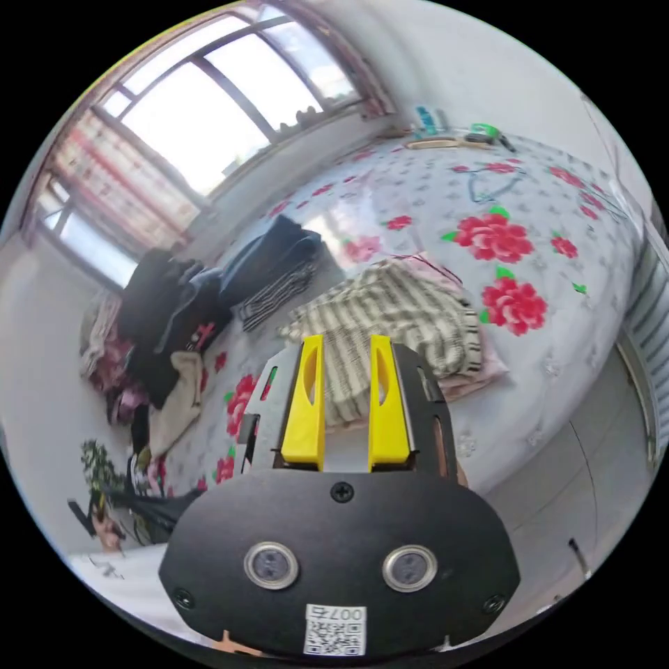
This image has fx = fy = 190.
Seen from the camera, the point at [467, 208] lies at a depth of 15.8 inches.
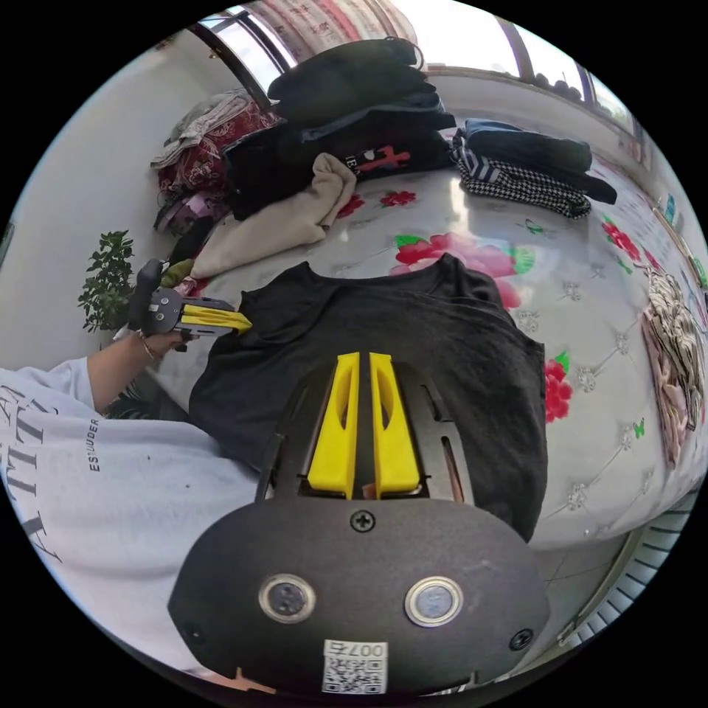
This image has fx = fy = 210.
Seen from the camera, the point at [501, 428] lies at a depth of 6.8 inches.
